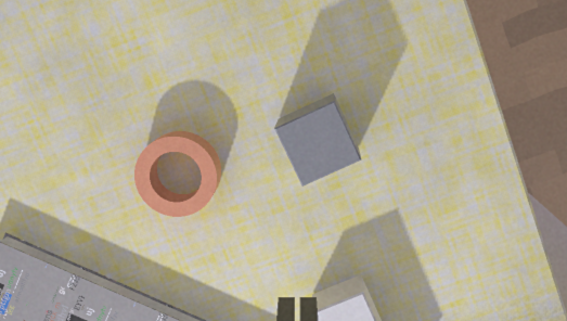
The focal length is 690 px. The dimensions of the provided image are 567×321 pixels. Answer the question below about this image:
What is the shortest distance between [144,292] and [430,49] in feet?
0.801

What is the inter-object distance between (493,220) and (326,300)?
119mm

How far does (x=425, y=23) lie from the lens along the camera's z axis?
41.6 centimetres

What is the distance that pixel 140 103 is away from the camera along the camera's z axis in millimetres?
437

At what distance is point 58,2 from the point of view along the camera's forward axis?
42.7 cm

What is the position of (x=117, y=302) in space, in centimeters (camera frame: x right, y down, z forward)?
(-10.6, 9.1, 45.0)

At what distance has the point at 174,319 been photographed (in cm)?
45.0

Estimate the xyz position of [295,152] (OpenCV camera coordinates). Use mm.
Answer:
(7, -5, 399)

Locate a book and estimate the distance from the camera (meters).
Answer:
[78,316], 0.453 meters

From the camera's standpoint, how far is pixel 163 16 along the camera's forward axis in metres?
0.425

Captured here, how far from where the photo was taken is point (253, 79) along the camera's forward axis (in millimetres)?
429

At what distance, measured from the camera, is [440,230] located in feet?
1.452

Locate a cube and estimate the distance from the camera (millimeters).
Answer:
(318, 140), 396 millimeters

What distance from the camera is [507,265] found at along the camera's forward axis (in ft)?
1.459
